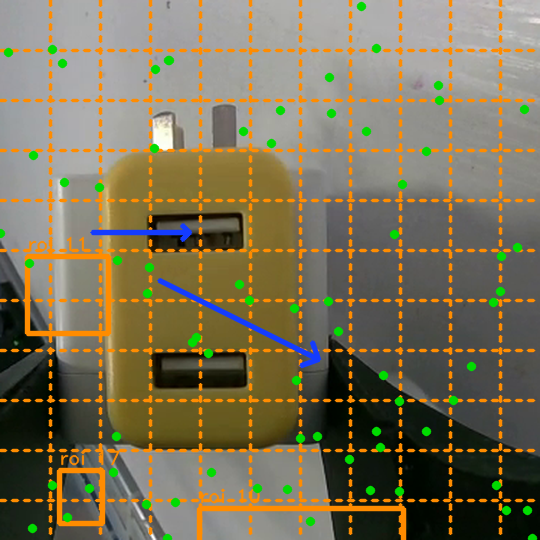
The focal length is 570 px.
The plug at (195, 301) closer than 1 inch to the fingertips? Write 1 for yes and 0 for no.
0

